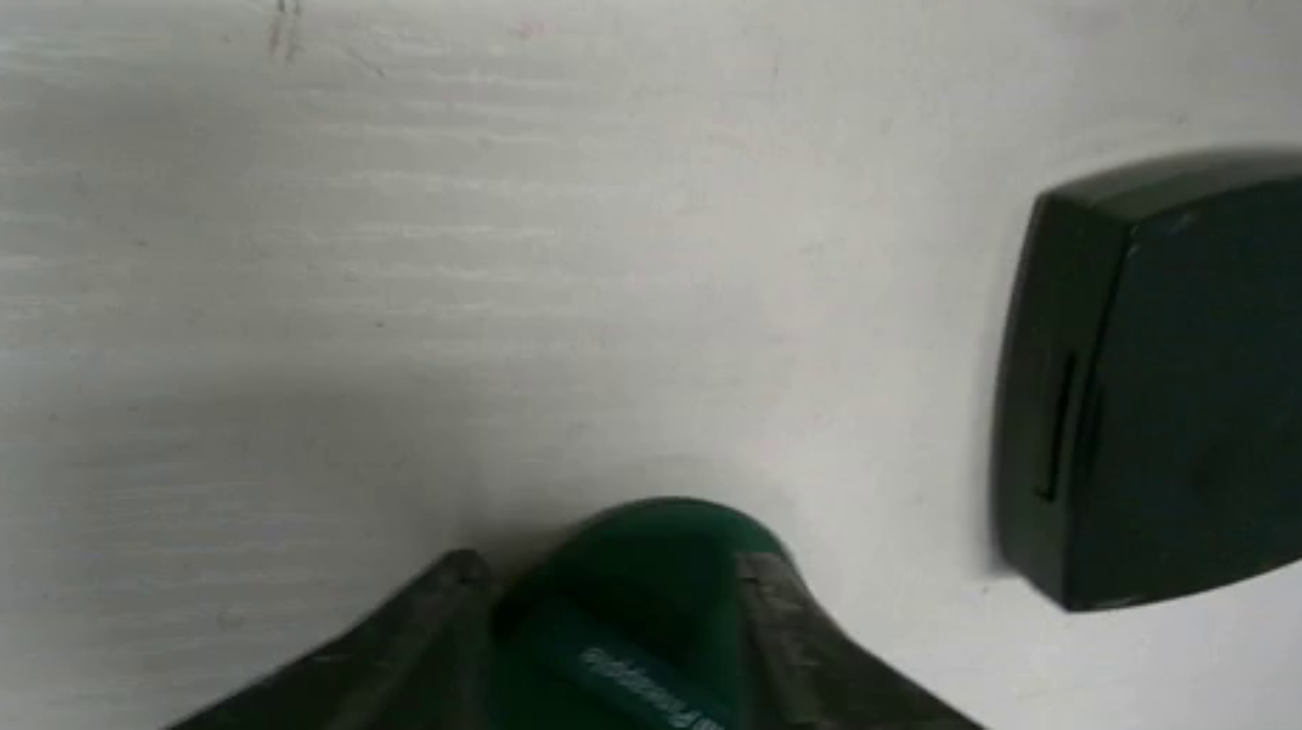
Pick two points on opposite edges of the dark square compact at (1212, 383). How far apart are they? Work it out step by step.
True span ≈ 6.8 cm
Edge pixels: (1177, 597), (1251, 155)
Span in the image = √((1251 - 1177)² + (597 - 155)²) = 448 px
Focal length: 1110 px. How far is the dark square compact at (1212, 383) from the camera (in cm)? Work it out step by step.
Depth = focal length × true span / span in the image = 1110 × 6.8 / 448 = 16.8 cm
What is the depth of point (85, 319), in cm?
12.0
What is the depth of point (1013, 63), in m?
0.147
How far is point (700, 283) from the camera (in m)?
0.144
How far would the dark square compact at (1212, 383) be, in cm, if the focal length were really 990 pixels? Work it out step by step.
Depth = focal length × true span / span in the image = 990 × 6.8 / 448 = 15.0 cm
